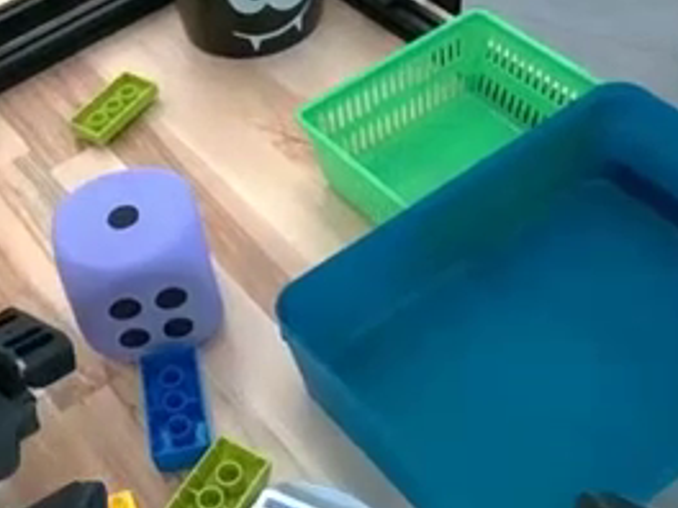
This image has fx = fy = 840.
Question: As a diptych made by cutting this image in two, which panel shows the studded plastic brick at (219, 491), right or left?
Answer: Left

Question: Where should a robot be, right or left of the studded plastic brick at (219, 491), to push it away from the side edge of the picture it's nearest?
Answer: Left

